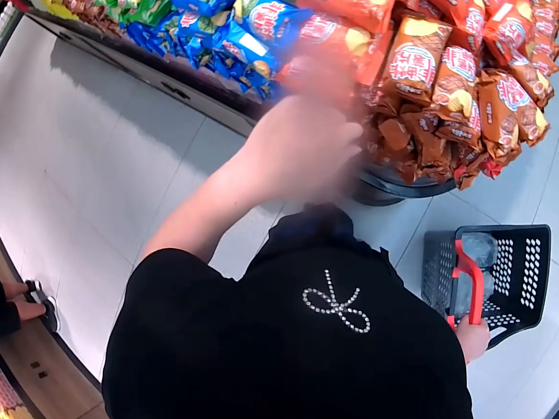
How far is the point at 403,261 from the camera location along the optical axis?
48.98 inches

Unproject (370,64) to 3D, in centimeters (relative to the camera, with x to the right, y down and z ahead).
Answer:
(9.5, -15.4, 27.7)

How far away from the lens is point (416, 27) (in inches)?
9.48

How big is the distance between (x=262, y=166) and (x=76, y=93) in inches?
95.61

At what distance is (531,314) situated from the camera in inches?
29.53

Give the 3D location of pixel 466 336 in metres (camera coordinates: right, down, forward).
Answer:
(0.346, 0.252, 0.444)

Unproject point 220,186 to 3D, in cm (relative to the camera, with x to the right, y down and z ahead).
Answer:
(-5.4, -2.1, 26.8)

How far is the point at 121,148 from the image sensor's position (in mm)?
1640

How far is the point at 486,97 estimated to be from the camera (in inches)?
10.24

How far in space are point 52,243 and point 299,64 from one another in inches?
97.81

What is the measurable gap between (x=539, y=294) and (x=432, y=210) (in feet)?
2.23

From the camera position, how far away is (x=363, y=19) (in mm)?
245

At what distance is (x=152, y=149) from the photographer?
1604mm

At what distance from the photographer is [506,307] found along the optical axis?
0.89m

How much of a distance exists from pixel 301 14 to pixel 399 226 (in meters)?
1.20

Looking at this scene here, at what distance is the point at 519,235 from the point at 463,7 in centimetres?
104.7

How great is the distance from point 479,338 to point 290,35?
1.962 ft

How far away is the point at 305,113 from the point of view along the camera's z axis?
0.800ft
